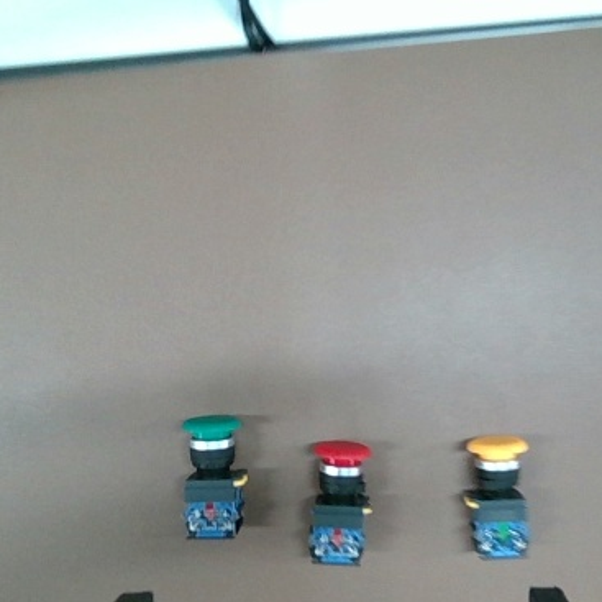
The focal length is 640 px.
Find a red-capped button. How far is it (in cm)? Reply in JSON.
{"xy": [335, 453], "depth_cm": 41.2}
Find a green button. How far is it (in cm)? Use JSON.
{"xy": [218, 425], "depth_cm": 40.7}
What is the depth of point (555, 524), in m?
0.442
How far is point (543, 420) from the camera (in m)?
0.441
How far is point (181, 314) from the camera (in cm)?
43.4
